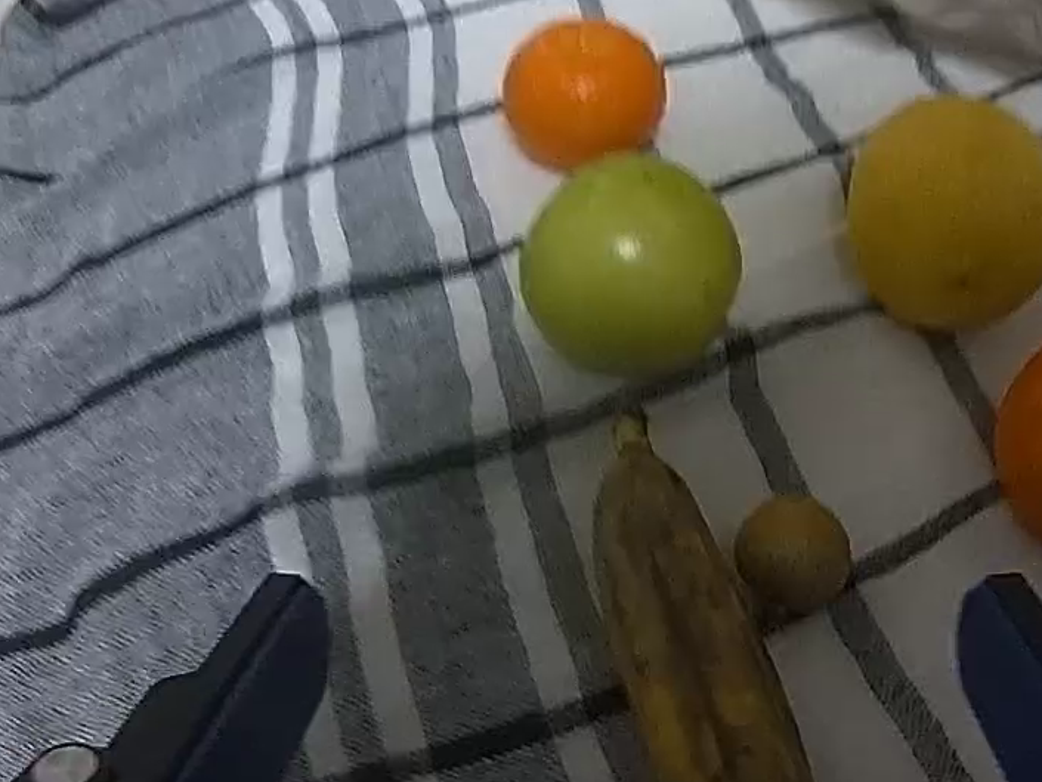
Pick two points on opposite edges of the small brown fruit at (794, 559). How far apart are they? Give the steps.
Physical span ≈ 2.5 cm
Edges: (767, 497), (817, 611)
Span in the image = sqrt((817 - 767)^2 + (611 - 497)^2) = 124 px
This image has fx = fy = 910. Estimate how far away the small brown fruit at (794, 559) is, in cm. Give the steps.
Distance = focal length * physical span / span in the image = 910 * 2.5 / 124 = 18.3 cm
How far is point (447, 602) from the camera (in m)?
0.178
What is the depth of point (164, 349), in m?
0.213
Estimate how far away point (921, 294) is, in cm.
20.0
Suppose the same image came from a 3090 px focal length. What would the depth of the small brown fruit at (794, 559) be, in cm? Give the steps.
Distance = focal length * physical span / span in the image = 3090 * 2.5 / 124 = 62.3 cm
